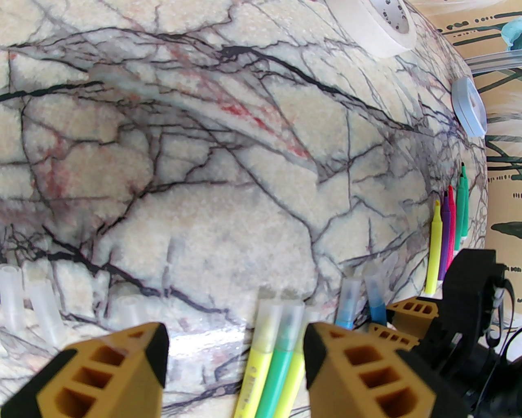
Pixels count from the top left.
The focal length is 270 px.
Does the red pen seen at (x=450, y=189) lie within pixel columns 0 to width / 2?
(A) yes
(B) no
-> B
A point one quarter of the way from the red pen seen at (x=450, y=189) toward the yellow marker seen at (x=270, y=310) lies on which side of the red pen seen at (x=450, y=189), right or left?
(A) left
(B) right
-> A
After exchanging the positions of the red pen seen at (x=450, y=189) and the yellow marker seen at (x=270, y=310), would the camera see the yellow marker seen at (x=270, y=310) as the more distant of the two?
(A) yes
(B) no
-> A
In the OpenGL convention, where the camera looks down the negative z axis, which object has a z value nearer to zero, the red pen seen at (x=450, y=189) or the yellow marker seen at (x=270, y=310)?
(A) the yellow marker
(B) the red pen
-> A
